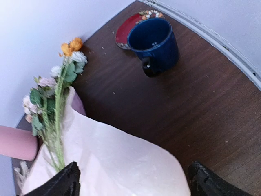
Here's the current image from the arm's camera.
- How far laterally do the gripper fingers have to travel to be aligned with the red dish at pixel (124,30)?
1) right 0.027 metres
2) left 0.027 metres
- 2
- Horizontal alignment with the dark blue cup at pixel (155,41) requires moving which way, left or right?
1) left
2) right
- 2
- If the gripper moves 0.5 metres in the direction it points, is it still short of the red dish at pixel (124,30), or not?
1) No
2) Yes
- 1
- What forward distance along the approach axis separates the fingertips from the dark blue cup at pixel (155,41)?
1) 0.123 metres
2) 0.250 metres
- 2
